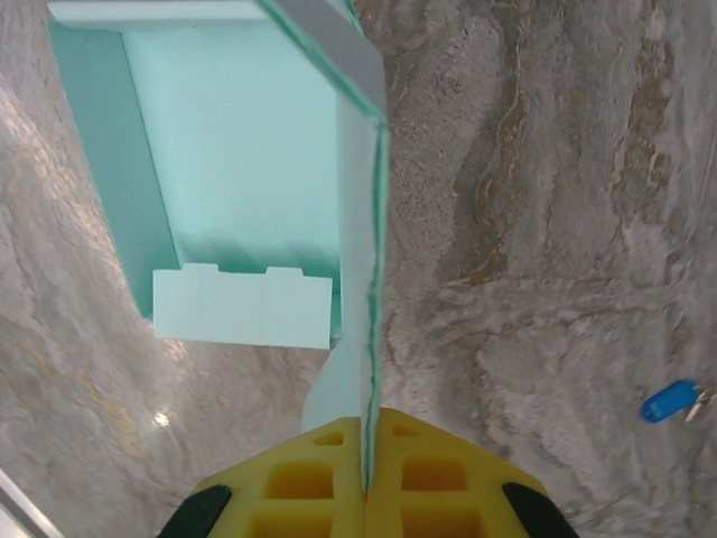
Report the depth value at the spot at pixel (112, 252).
A. 68.6 cm B. 16.3 cm C. 42.5 cm D. 26.3 cm
D. 26.3 cm
What's the depth to the paper box at (241, 147)?
A. 10.5 cm B. 15.0 cm C. 7.3 cm D. 21.4 cm
D. 21.4 cm
how far away is the spot at pixel (102, 460) from the camera in this shot
A. 30.0 cm B. 45.7 cm
A. 30.0 cm
